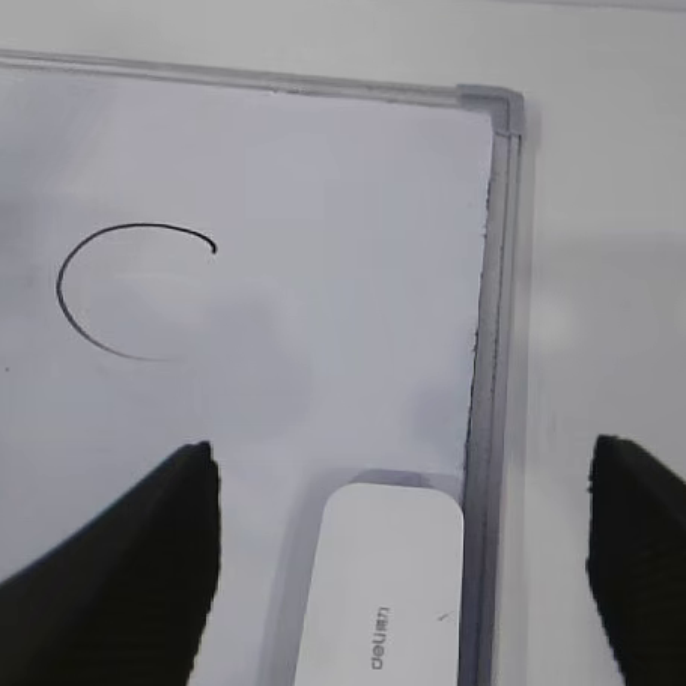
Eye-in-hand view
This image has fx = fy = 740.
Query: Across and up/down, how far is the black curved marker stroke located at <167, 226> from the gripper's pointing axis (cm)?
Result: Left: 13.5cm, then down: 5.2cm
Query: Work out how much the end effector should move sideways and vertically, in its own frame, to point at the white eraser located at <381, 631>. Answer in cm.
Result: Left: 0.7cm, then down: 15.1cm
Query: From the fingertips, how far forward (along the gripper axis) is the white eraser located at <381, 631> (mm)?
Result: 115mm
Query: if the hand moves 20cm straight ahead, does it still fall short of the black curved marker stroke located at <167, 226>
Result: Yes
